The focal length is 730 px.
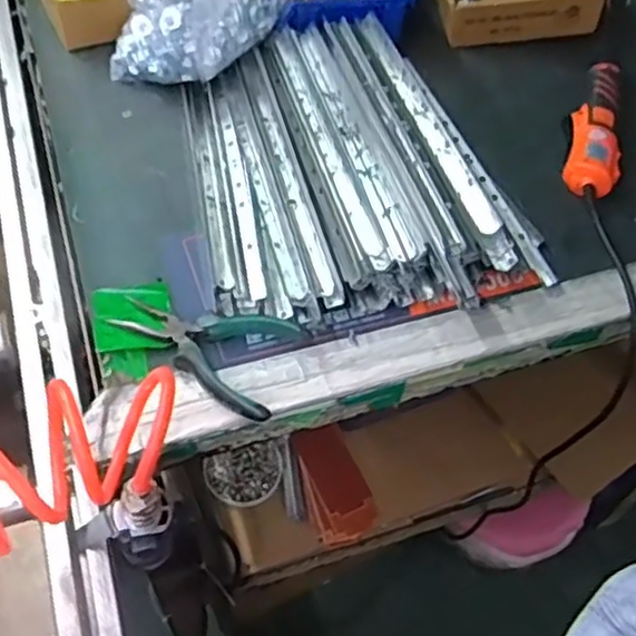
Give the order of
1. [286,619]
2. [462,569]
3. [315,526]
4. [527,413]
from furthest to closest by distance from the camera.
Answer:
1. [462,569]
2. [286,619]
3. [527,413]
4. [315,526]

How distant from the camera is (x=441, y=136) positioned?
0.68 metres

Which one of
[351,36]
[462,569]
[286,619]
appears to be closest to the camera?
[351,36]

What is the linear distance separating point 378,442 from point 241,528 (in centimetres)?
20.9

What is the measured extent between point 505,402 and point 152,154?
58.0 cm

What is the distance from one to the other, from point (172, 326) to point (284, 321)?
89 millimetres

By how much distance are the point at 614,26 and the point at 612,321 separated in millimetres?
459

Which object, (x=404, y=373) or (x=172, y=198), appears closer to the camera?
(x=404, y=373)

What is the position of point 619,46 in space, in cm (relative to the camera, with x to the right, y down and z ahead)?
(36.5, -32.8, 88.0)

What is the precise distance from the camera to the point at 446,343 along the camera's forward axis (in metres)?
0.60

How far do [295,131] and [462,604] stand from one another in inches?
36.59

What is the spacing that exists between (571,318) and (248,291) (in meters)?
0.28

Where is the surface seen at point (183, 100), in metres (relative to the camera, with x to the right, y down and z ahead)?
(-0.136, -0.220, 0.742)

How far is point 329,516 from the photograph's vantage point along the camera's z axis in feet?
2.94

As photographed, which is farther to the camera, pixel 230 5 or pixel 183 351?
pixel 230 5

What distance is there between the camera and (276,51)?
2.469 ft

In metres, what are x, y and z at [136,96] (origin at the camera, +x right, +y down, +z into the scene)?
(-0.187, -0.228, 0.757)

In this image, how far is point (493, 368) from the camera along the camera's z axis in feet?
2.02

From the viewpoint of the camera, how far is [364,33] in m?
0.75

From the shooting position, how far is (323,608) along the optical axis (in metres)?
1.15

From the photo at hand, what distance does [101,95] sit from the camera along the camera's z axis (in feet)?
2.50

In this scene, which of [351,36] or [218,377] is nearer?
[218,377]

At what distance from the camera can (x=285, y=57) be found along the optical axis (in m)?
0.75
